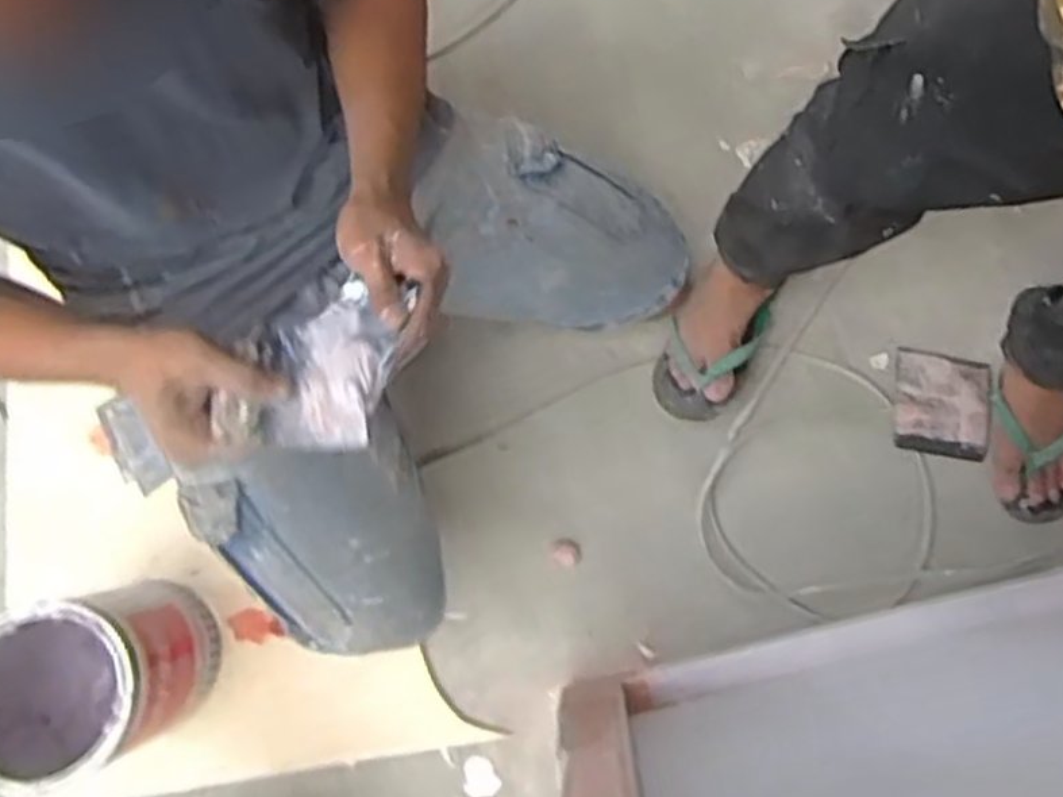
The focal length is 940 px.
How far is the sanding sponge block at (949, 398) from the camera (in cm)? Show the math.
Endpoints: (942, 354), (942, 457)
Real size ≈ 12.4 cm
Apparent size = 457 - 354 = 103 px
Distance from the camera = focal length * real size / apparent size = 940 * 12.4 / 103 = 113.2 cm
